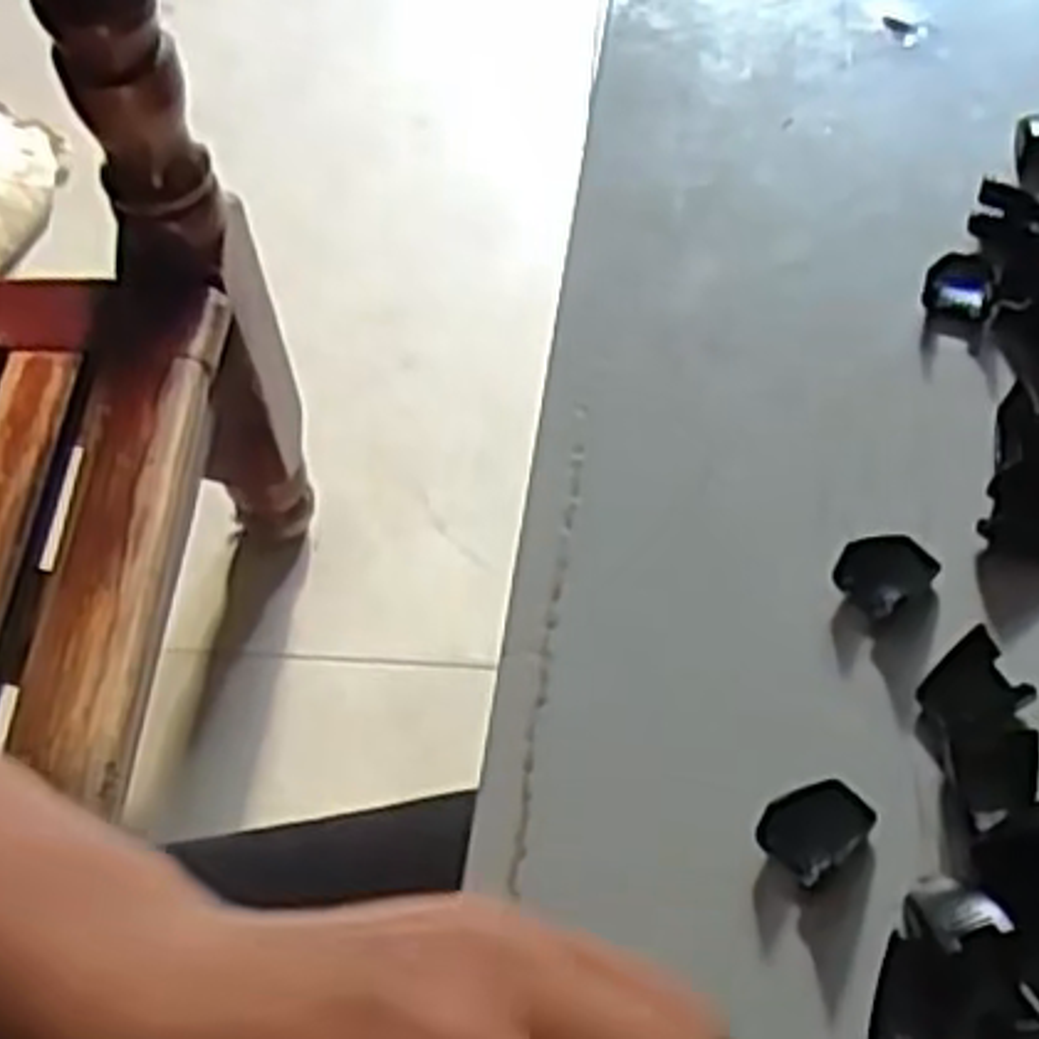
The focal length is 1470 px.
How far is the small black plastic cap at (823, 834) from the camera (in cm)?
30.9
